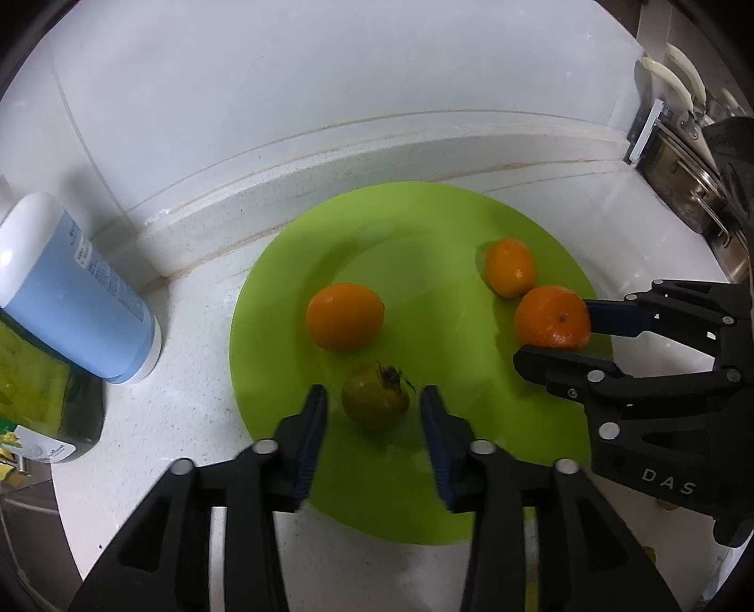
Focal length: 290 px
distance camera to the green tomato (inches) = 4.4
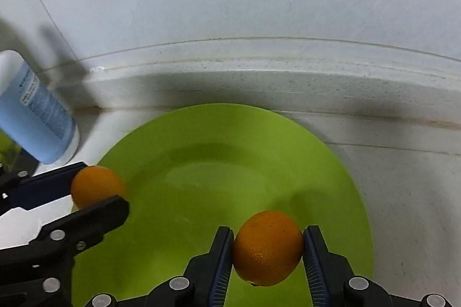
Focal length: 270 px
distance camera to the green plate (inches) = 7.7
